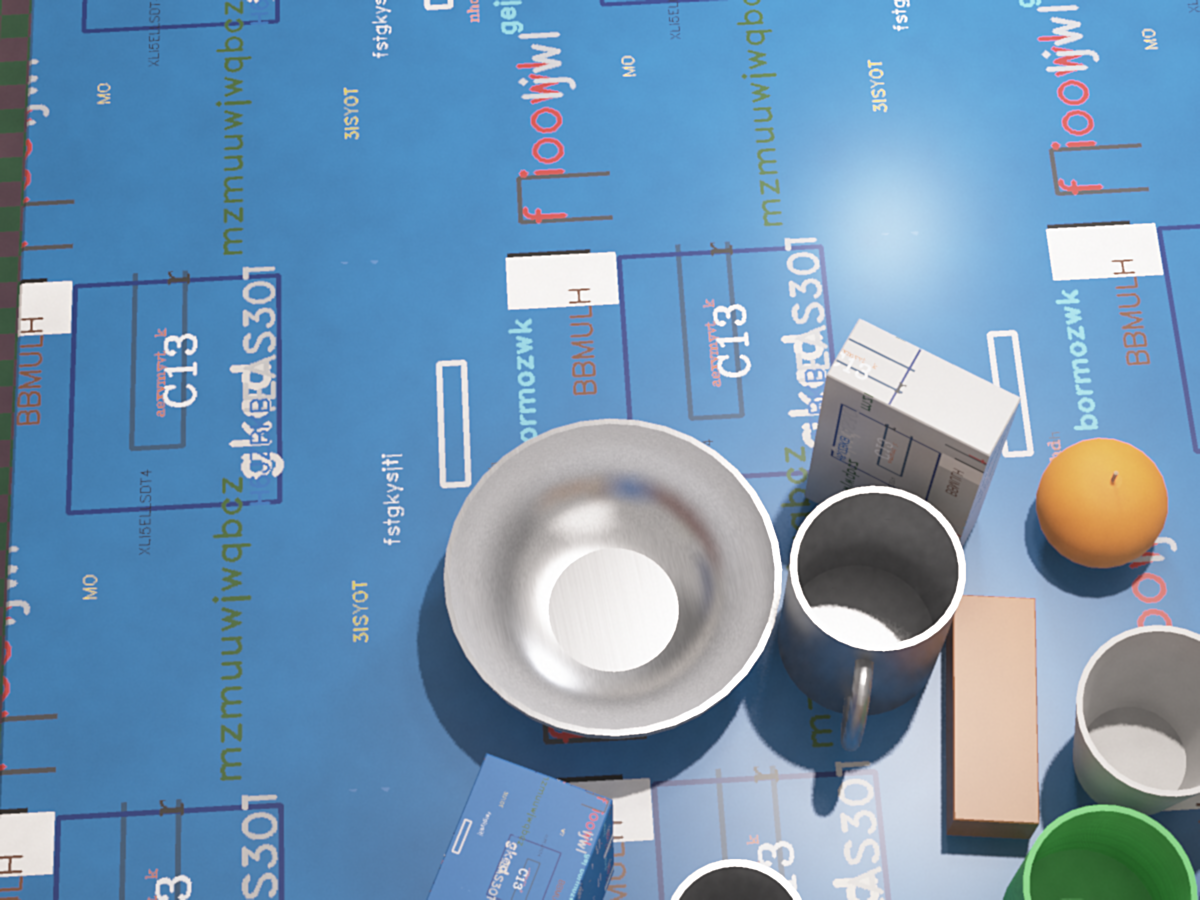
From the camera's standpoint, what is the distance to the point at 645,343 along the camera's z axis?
145.5 centimetres

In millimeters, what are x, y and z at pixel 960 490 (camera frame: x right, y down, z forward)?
(191, 21, 1296)

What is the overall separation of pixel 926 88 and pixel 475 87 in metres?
0.280

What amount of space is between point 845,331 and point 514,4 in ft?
1.001

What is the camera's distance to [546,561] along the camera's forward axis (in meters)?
1.395

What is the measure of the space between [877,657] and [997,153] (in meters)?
0.386

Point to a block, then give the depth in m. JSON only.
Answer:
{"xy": [992, 718], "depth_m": 1.327}

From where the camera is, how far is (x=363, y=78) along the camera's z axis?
1.529m

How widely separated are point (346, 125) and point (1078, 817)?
0.616 m

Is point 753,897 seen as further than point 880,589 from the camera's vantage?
No

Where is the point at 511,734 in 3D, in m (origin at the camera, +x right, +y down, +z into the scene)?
(-0.049, 0.158, 1.361)

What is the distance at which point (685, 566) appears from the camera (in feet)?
4.568

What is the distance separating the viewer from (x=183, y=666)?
4.520ft

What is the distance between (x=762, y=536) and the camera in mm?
1352

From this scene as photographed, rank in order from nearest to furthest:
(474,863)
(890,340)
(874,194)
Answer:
(474,863) < (890,340) < (874,194)

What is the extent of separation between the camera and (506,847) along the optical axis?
1185mm

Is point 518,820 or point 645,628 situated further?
point 645,628

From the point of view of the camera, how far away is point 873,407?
4.153 ft

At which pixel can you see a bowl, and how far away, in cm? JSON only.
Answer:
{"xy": [612, 578], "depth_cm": 139.2}
